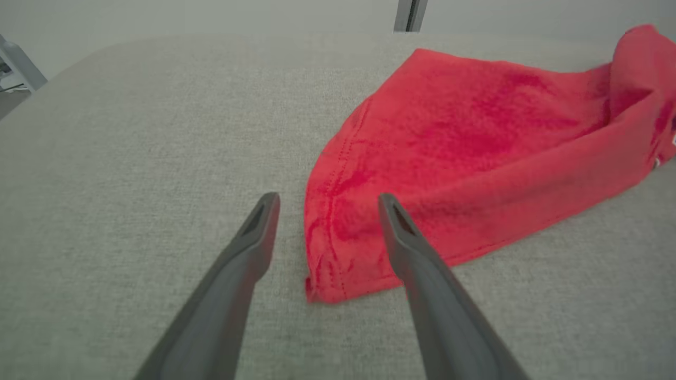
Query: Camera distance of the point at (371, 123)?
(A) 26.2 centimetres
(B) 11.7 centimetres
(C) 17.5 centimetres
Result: C
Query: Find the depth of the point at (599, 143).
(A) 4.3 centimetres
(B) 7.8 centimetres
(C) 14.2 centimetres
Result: C
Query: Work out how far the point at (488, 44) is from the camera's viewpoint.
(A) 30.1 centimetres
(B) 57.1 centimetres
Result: A
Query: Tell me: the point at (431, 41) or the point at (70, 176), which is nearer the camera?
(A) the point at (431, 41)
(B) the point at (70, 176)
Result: B
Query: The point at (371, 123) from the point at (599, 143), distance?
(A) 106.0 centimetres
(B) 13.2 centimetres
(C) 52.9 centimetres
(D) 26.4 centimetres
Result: B
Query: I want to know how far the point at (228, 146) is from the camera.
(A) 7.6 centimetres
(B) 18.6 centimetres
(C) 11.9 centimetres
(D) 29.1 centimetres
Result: B
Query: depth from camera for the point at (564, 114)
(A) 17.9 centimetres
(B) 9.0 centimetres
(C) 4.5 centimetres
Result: A
